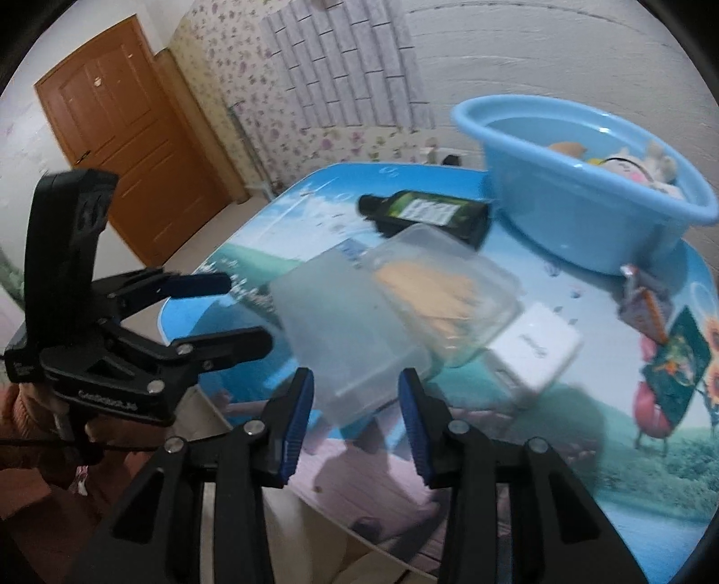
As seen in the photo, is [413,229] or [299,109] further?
[299,109]

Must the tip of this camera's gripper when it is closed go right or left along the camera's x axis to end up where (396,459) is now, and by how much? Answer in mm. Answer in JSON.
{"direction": "right", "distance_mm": 19}

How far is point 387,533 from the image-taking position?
0.097 m

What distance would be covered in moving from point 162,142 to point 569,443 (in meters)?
2.263

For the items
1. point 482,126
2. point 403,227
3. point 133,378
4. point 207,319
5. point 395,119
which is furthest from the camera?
point 395,119

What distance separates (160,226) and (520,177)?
2185 mm

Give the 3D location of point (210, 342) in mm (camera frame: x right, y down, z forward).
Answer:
(-71, 19, 119)

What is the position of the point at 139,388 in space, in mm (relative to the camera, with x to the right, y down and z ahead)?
(-84, 33, 79)

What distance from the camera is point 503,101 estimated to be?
20.6 cm

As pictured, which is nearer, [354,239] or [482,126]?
[482,126]

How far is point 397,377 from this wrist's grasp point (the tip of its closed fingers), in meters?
0.019

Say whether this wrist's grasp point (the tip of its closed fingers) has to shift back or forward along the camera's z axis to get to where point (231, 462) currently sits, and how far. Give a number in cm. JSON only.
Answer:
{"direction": "back", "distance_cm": 7.0}

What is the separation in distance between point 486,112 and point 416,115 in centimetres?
64.8

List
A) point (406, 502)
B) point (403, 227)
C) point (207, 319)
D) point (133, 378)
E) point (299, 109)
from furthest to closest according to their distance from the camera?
1. point (299, 109)
2. point (207, 319)
3. point (403, 227)
4. point (406, 502)
5. point (133, 378)

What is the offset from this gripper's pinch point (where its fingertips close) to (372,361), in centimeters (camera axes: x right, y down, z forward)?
(0.7, -0.8, 0.3)

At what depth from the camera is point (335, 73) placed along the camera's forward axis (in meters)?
0.725

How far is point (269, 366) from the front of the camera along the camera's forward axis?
7.17 inches

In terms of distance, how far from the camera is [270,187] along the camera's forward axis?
1.315 metres

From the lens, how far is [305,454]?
0.135 metres

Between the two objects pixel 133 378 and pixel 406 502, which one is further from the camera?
pixel 406 502

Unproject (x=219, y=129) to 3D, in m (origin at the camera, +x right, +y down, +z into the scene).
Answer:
(-0.936, -1.189, 1.446)

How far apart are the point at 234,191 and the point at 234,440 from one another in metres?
2.189

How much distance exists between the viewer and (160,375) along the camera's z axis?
0.090 m

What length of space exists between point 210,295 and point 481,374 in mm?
204

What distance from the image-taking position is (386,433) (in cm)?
13.3

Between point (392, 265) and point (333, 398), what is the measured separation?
0.095 meters

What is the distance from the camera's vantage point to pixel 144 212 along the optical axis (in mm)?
1458
